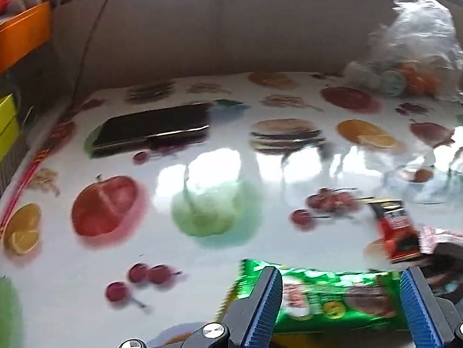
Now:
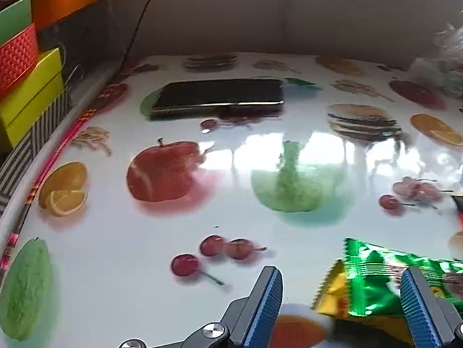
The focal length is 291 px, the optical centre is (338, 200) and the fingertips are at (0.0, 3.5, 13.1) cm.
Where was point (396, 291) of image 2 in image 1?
[289, 309]
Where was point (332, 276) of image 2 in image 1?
[231, 295]
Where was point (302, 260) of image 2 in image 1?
[211, 281]
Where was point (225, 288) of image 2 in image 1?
[147, 310]
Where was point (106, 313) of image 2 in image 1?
[60, 338]
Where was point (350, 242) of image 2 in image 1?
[247, 262]
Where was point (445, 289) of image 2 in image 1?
[346, 303]
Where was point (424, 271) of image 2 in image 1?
[321, 286]
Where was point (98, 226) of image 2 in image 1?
[49, 261]
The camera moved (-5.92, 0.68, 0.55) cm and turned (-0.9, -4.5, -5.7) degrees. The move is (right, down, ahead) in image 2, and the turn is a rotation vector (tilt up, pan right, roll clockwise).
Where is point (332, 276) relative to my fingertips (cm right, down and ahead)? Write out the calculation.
Match in image 1: (231, 295)
Lens distortion: too large to triangulate
Depth by eye ≈ 18.1 cm
Right of the camera = (x - centre x) * depth / focal length = (332 - 338) * 18.1 / 291 = -0.4 cm
Down from the camera = (y - centre y) * depth / focal length = (276 - 200) * 18.1 / 291 = 4.7 cm
From the fingertips = (right, down, depth) - fingertips = (-0.4, 4.7, 18.1) - (0.0, 3.5, 13.1) = (-0.4, 1.2, 5.0) cm
Between the fingers? no
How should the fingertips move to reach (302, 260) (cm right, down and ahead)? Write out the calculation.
Match in image 1: (211, 281)
Lens distortion: too large to triangulate
Depth by eye ≈ 20.1 cm
Right of the camera = (x - centre x) * depth / focal length = (302 - 338) * 20.1 / 291 = -2.5 cm
Down from the camera = (y - centre y) * depth / focal length = (260 - 200) * 20.1 / 291 = 4.1 cm
From the fingertips = (right, down, depth) - fingertips = (-2.5, 4.1, 20.1) - (0.0, 3.5, 13.1) = (-2.5, 0.6, 7.0) cm
Between the fingers? no
